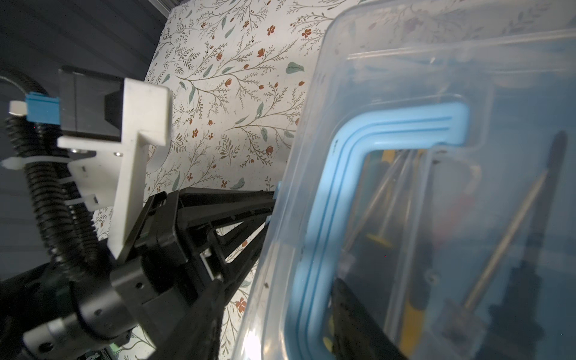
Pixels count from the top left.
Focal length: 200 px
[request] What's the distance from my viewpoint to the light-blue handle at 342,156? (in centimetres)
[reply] 8.9cm.
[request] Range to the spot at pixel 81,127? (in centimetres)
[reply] 9.9cm.
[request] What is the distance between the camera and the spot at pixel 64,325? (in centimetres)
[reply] 10.5cm.
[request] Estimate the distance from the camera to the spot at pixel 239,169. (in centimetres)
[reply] 30.0cm.
